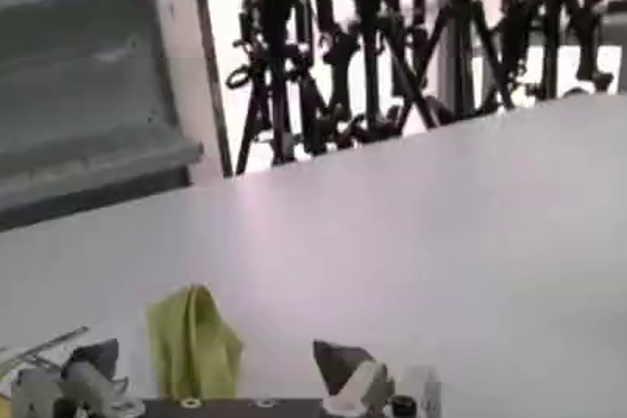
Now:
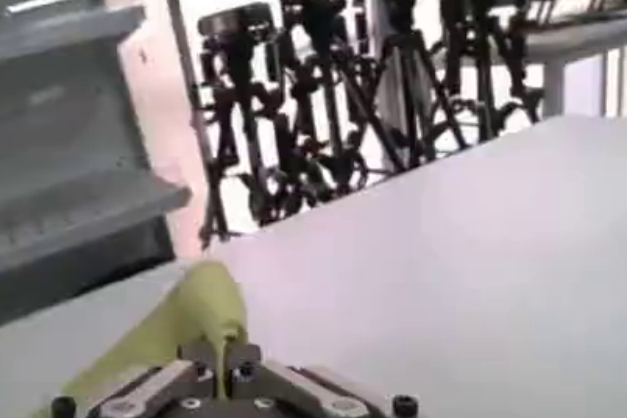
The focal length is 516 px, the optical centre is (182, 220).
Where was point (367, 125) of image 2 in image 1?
[412, 104]
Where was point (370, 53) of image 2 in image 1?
[424, 24]
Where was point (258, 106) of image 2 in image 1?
[289, 69]
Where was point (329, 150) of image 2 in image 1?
[364, 122]
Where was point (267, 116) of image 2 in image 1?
[294, 79]
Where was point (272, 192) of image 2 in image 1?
[293, 158]
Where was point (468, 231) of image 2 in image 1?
[414, 188]
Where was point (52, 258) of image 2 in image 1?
[76, 202]
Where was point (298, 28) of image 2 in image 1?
out of view
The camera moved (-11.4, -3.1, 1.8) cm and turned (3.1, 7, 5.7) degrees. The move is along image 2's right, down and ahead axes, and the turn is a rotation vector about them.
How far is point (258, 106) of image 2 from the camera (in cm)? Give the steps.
Same point in image 1: (289, 69)
Lens distortion: small
Corrected for the turn = (289, 69) rotated by (-3.1, -7, -5.7) degrees = (210, 95)
Disparity in x = 210 − 258 = -48 px
Pixels from centre = 210 − 182 = 28 px
Depth = (focal length × move right − pixels from centre × move ahead) / disparity = (516 × (-11.4) − 28 × 1.8) / (-48) = (-5882.4 − 50.4) / (-48) = -5932.8 / (-48) = 123.6 cm
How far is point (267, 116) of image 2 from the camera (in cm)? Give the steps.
Same point in image 1: (294, 79)
Lens distortion: small
Corrected for the turn = (294, 79) rotated by (-3.1, -7, -5.7) degrees = (216, 104)
Disparity in x = 216 − 267 = -51 px
Pixels from centre = 216 − 182 = 34 px
Depth = (focal length × move right − pixels from centre × move ahead) / disparity = (516 × (-11.4) − 34 × 1.8) / (-51) = (-5882.4 − 61.2) / (-51) = -5943.6 / (-51) = 116.5 cm
